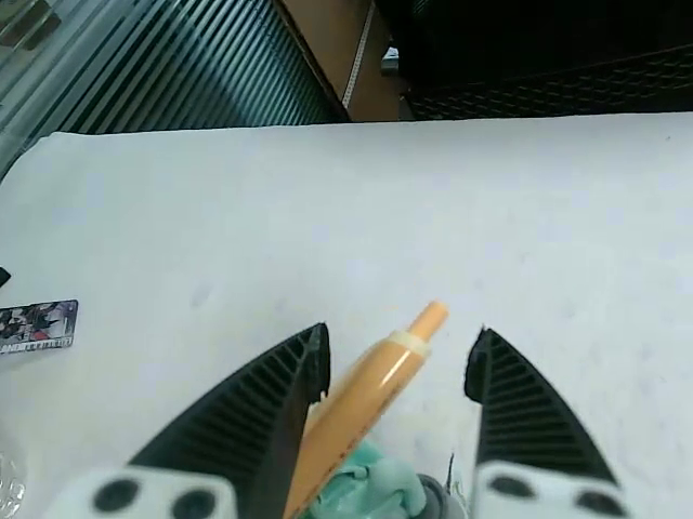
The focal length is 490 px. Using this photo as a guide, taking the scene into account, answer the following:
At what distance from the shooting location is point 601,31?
1.539 feet

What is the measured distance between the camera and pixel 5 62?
61.3 cm

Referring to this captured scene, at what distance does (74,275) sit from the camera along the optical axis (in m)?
0.49

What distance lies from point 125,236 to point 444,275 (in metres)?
0.33

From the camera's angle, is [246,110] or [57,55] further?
[246,110]

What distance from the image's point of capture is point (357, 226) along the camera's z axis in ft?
1.38

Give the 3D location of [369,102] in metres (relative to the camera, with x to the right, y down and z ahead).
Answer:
(0.031, -0.376, 1.162)

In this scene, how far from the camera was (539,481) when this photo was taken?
0.08 m

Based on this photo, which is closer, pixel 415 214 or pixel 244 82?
pixel 415 214

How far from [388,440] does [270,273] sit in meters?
0.18

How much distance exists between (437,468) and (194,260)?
0.28 meters

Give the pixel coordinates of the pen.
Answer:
(374, 384)

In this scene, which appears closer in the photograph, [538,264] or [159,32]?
[538,264]

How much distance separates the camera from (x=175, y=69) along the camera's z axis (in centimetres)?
84.3

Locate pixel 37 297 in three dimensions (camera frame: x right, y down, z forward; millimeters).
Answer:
(-322, 38, 493)

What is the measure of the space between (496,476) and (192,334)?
0.37 meters

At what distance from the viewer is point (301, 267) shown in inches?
16.33

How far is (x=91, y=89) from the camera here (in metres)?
0.71
